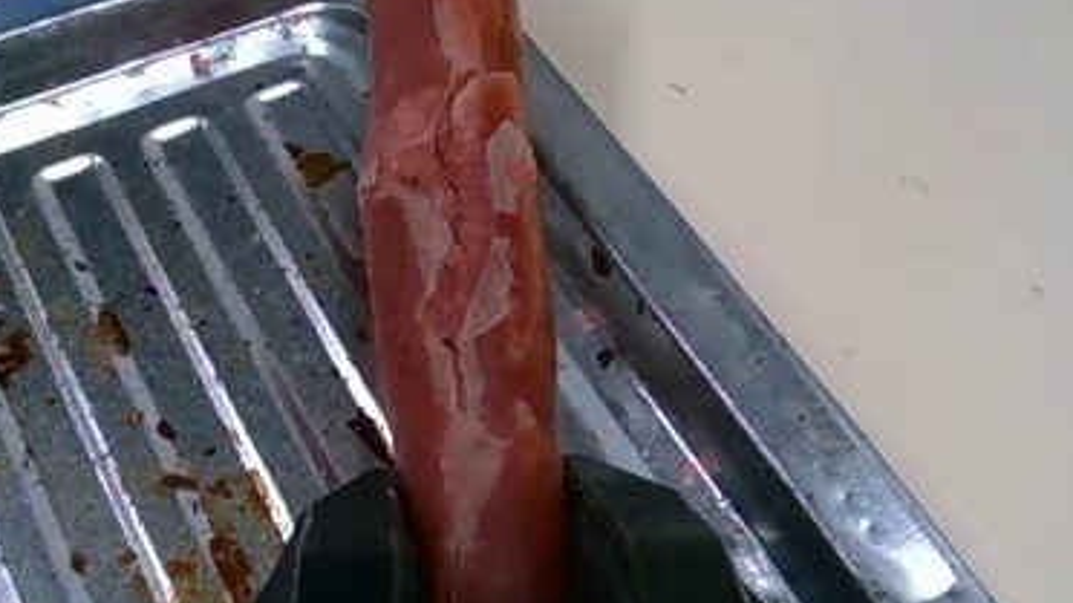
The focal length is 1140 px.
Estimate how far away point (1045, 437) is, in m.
0.13
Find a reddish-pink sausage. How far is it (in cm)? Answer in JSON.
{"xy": [462, 206], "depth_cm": 9.9}
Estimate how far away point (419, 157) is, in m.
0.10
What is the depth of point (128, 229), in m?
0.14
